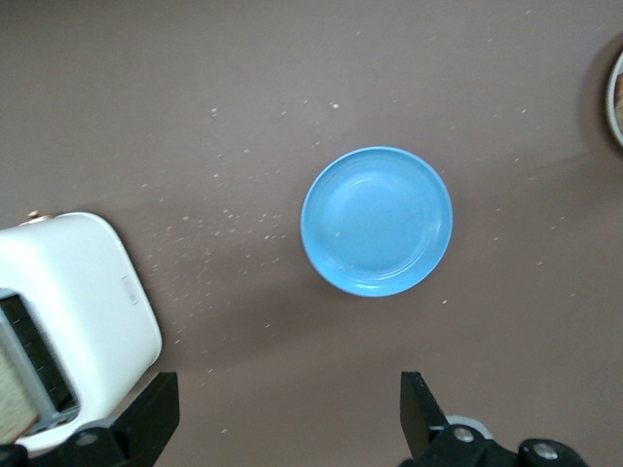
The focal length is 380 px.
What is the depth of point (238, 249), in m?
0.513
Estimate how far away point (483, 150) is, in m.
0.504
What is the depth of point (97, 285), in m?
0.412
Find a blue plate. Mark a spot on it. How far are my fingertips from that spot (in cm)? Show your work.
Where the fingertips would meet: pixel (291, 380), depth ≈ 16.4 cm
Blue plate: pixel (377, 221), depth ≈ 50.8 cm
Ahead = object depth − fingertip depth = 50.8 − 16.4 = 34.4 cm
Right of the fingertips ≈ 9.4 cm
Down from the fingertips ≈ -8.4 cm
Straight-line distance = √(ahead² + right² + down²) = √(34.4² + 9.4² + (-8.4)²) = 36.6 cm
